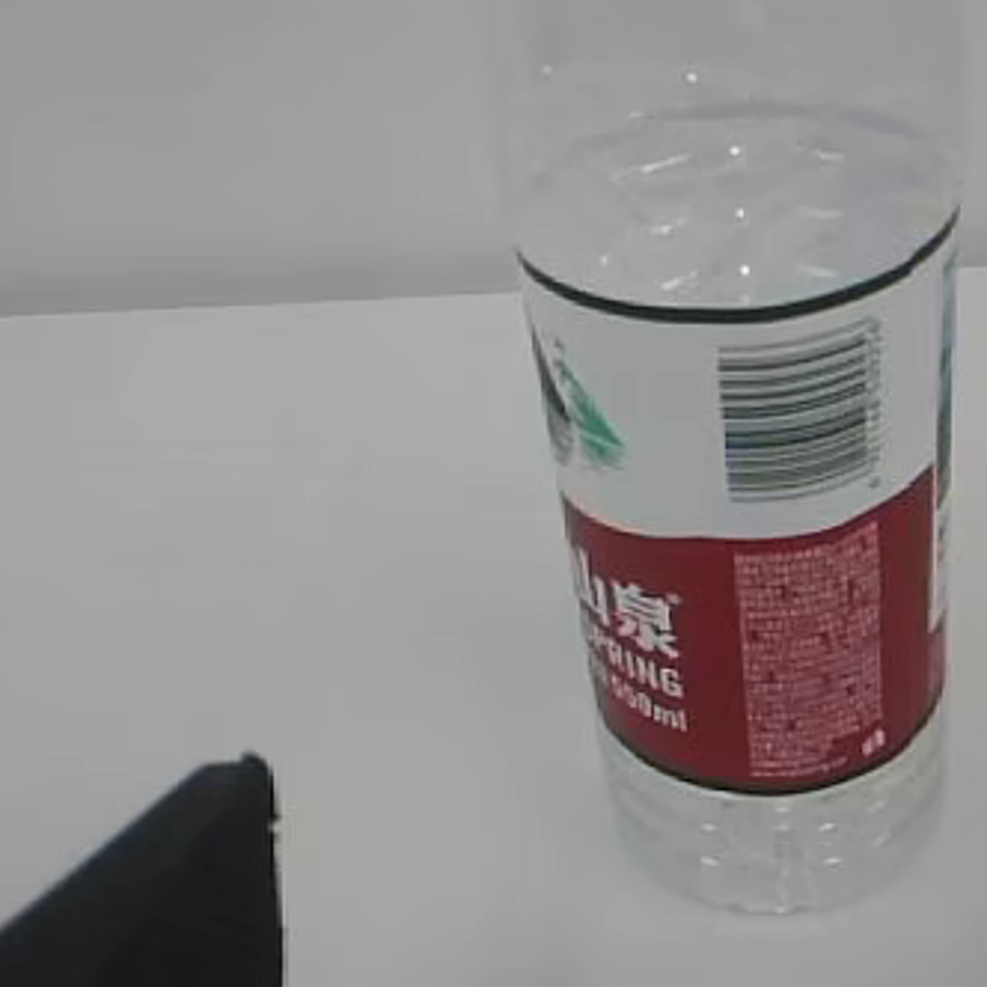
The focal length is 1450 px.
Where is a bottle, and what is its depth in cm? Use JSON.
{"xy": [729, 102], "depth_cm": 18.1}
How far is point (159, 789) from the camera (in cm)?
30.3
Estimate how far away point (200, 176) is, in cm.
45.8
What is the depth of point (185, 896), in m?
0.10
